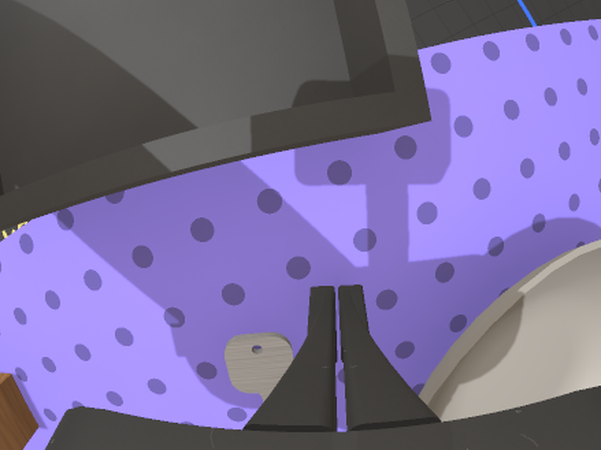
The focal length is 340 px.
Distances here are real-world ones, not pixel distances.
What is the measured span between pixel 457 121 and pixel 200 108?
9.1 cm

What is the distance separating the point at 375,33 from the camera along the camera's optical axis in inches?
2.83

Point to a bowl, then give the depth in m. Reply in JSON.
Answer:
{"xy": [557, 334], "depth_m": 0.132}

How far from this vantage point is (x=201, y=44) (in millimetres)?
101

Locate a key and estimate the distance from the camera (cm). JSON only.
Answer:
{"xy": [258, 363], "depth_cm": 12.2}

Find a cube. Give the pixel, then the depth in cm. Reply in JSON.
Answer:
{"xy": [3, 408], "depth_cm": 10.7}

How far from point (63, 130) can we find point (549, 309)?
21.8cm

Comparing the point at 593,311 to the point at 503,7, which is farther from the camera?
the point at 593,311

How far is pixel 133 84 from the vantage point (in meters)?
0.102

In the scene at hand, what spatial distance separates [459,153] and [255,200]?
2.99 inches

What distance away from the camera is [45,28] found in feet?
0.307

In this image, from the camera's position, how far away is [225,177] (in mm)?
113

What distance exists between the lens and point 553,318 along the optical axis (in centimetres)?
12.9

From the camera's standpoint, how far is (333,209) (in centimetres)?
11.7

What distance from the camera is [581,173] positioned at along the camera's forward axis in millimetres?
121

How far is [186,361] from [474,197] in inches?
5.08

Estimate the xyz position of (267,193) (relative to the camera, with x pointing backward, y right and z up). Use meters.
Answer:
(-0.115, -0.011, 0.010)

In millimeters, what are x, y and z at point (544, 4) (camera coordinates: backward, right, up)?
(-106, 108, 102)
